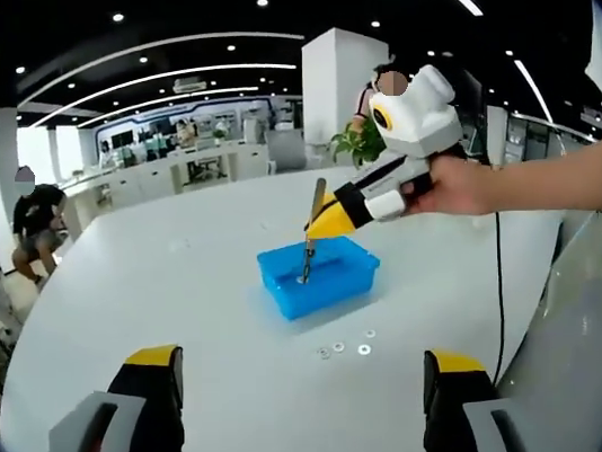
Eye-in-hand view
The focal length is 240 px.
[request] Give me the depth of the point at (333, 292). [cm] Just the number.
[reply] 34
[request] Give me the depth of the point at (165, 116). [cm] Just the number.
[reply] 423
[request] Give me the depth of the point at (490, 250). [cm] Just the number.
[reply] 46
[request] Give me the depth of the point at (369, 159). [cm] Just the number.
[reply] 71
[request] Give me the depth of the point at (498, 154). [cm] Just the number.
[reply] 416
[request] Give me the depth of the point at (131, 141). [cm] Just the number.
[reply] 377
